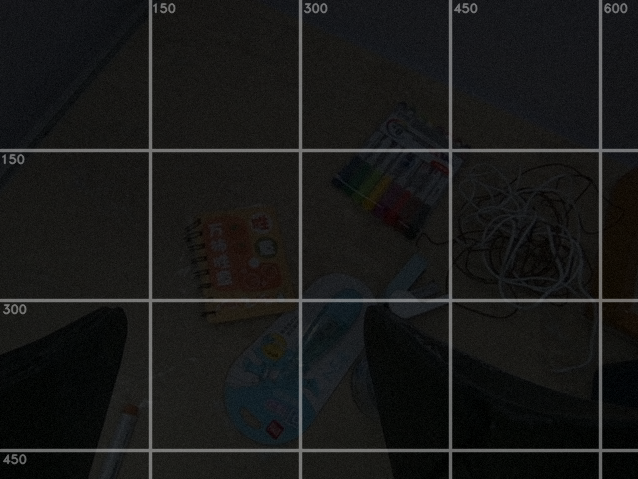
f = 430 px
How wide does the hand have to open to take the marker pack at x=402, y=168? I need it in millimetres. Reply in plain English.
97mm, roughly.
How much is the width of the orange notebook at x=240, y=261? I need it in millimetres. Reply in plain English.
Best guess: 85mm.
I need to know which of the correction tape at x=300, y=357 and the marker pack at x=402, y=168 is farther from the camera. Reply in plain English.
The marker pack sits farther back.
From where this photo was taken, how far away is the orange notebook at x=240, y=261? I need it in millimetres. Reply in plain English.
Depth: 389mm.
